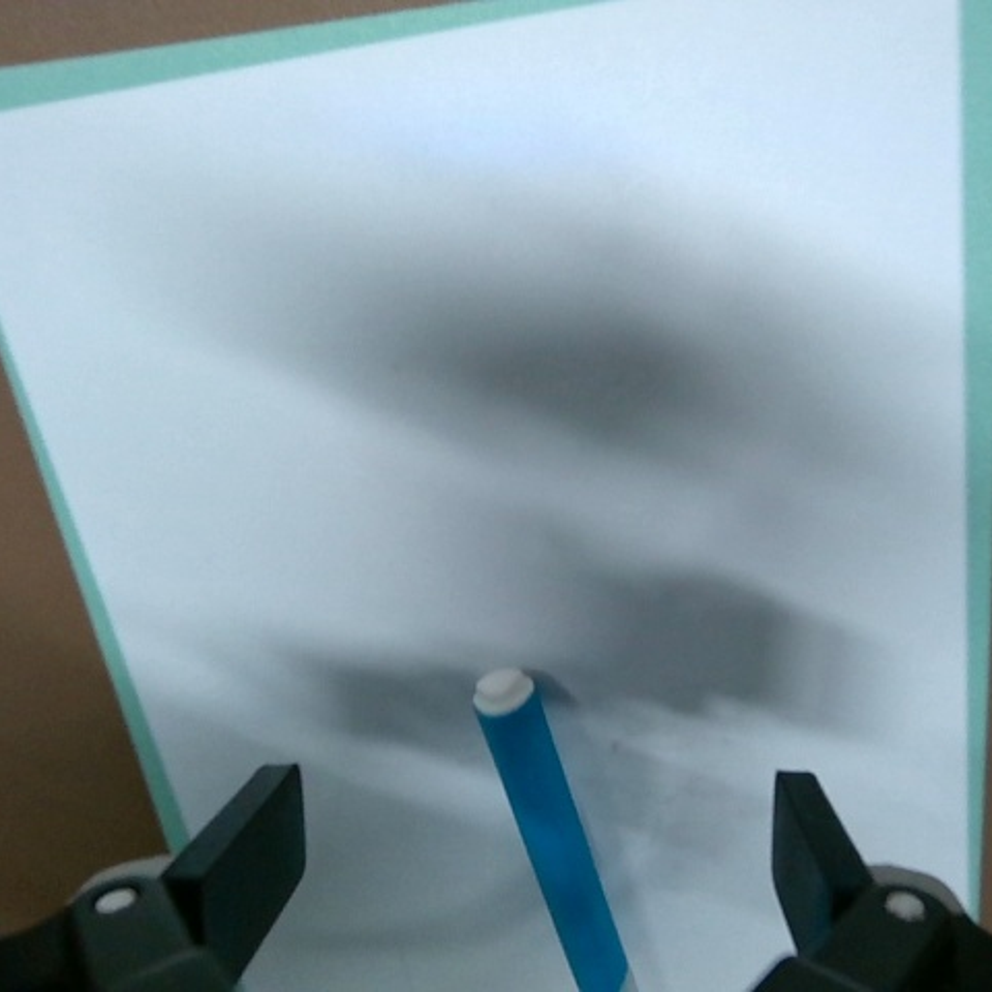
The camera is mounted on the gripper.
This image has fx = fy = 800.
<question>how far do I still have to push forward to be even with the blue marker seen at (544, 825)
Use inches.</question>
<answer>1.2</answer>
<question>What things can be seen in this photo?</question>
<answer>A blue marker-like stick with a white end, a white sheet or board edged in green, a brown surface, and two black gripper fingers.</answer>
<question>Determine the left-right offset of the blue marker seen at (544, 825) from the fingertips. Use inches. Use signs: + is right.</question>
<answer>-0.1</answer>
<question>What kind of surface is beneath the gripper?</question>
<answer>A white surface with green edges</answer>
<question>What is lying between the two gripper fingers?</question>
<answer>A blue marker-like stick</answer>
